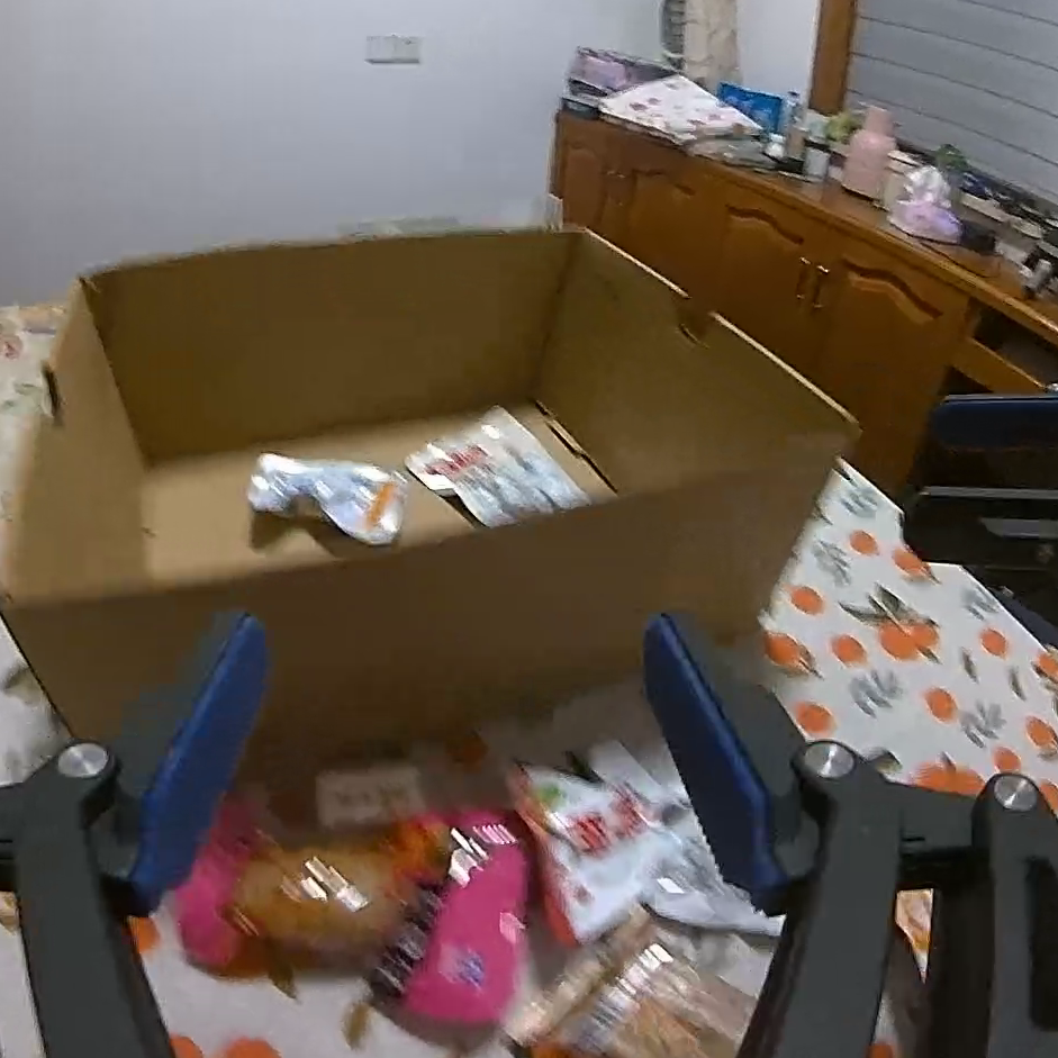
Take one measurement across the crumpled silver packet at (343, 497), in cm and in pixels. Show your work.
Physical span ≈ 8.5 cm
Edge pixels: (254, 471), (404, 515)
Apparent span = √((404 − 254)² + (515 − 471)²) = 156 px
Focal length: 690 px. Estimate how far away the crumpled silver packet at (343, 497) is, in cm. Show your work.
Distance = focal length × physical span / apparent span = 690 × 8.5 / 156 = 37.6 cm
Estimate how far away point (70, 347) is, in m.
0.275
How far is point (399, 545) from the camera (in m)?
0.179
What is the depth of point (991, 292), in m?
0.984
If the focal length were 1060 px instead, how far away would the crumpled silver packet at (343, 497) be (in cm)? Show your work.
Distance = focal length × physical span / apparent span = 1060 × 8.5 / 156 = 57.8 cm
